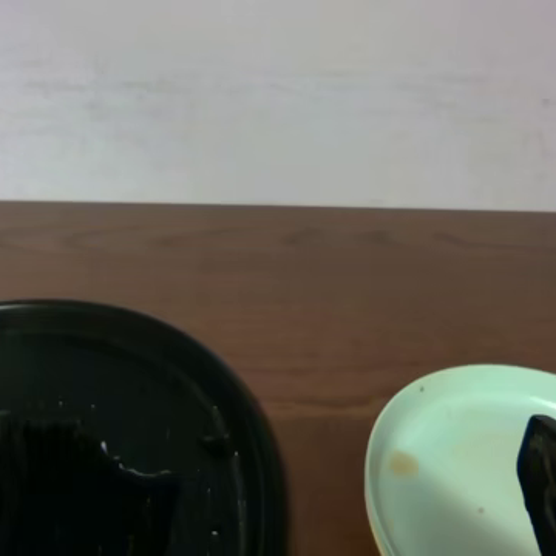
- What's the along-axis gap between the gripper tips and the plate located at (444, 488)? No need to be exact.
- 12 centimetres.
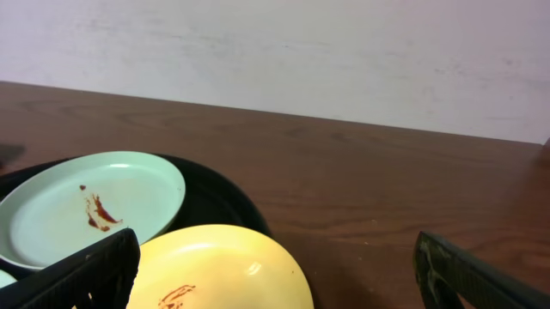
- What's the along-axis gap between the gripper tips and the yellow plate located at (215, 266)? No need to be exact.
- 11 centimetres.
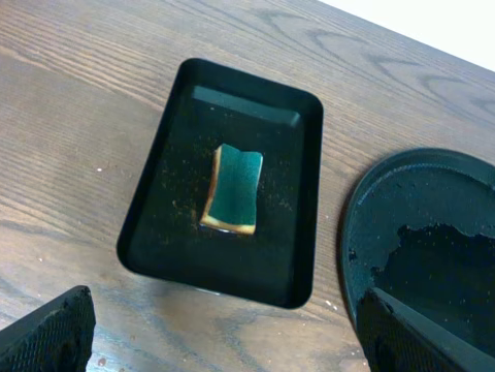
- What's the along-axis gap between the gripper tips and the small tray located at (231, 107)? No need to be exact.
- 36 centimetres.
